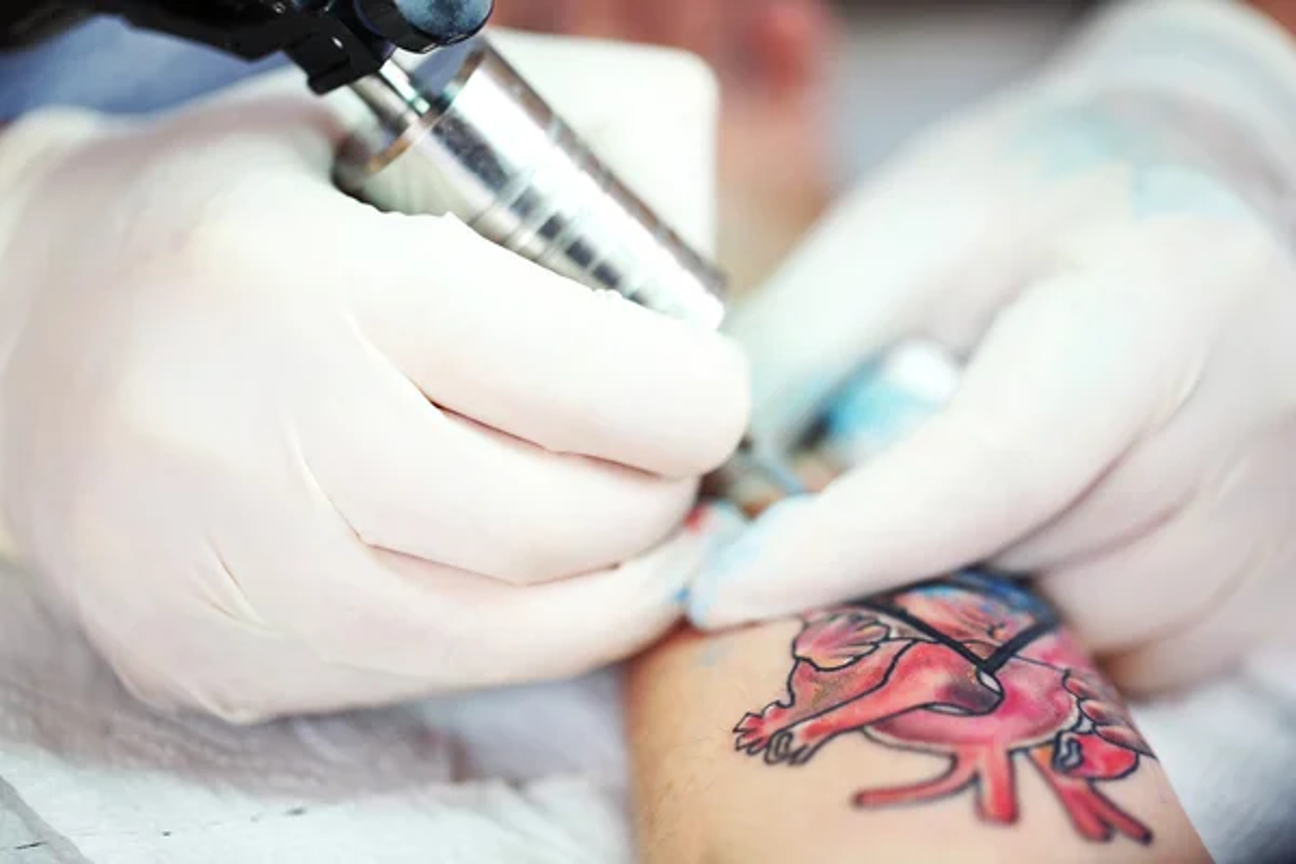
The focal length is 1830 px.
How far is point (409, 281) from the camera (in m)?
0.234
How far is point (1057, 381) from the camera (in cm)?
26.2
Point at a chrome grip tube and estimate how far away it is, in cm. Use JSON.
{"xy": [519, 180], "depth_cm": 24.3}
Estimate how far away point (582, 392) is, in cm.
24.1
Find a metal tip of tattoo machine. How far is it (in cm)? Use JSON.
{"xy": [754, 480], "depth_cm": 28.7}
